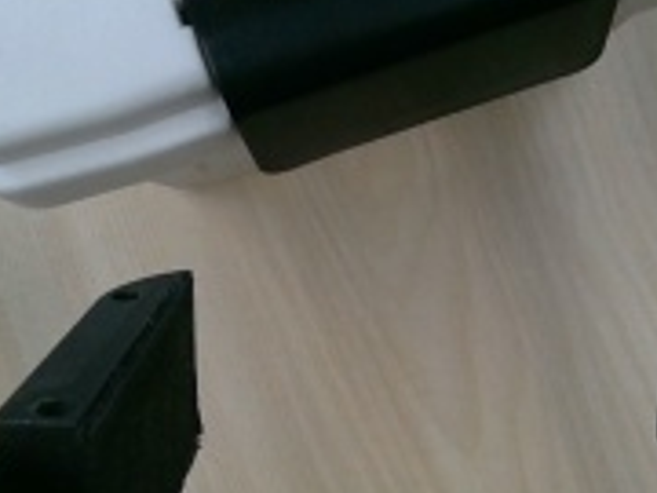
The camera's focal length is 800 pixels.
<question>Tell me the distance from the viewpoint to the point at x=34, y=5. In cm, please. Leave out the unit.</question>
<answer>13</answer>
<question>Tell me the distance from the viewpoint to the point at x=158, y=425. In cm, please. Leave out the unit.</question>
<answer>9</answer>
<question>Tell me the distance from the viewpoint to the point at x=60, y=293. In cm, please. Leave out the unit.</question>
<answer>27</answer>
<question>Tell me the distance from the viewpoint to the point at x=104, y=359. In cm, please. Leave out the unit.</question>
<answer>8</answer>
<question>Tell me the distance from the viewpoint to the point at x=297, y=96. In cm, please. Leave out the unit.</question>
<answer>13</answer>
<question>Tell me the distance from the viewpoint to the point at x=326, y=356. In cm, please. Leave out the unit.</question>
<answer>27</answer>
